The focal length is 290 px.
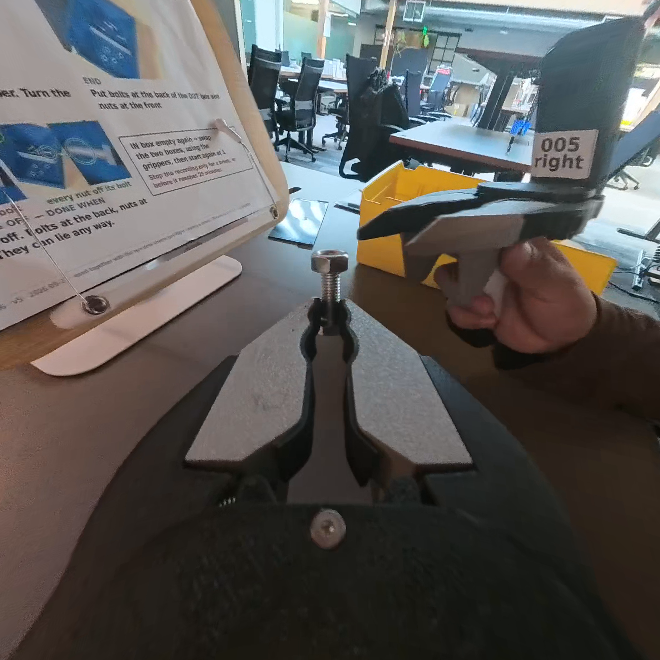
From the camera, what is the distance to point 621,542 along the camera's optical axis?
0.633 ft

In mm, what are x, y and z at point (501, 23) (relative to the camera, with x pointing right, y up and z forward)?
(2919, 5230, 4865)

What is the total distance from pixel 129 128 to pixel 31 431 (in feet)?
0.738

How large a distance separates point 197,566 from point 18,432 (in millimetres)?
251

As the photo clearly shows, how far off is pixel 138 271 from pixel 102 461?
0.129m

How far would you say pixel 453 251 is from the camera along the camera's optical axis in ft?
0.479

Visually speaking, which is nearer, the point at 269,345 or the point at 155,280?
the point at 269,345

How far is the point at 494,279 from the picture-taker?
0.203 meters

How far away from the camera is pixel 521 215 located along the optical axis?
146 mm

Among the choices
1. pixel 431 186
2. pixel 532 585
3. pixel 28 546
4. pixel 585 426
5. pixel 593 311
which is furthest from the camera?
pixel 431 186

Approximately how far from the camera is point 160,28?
0.230m

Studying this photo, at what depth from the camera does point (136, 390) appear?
9.24 inches

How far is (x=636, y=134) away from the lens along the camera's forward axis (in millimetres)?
1579

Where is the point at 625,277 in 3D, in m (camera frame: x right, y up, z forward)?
(2.318, 0.413, 2.247)

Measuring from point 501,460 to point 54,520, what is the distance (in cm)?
23.8

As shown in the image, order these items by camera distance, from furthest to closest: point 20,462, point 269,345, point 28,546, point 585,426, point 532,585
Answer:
1. point 585,426
2. point 20,462
3. point 28,546
4. point 269,345
5. point 532,585

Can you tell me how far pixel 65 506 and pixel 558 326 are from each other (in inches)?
13.58

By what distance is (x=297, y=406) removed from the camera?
7.8cm

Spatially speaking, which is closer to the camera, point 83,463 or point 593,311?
point 83,463

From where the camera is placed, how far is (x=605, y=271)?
0.292 m

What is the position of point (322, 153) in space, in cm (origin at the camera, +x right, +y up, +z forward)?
(-10.3, 251.0, 406.9)

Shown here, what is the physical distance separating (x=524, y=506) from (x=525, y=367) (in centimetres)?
28.3

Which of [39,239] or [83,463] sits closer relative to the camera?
[39,239]
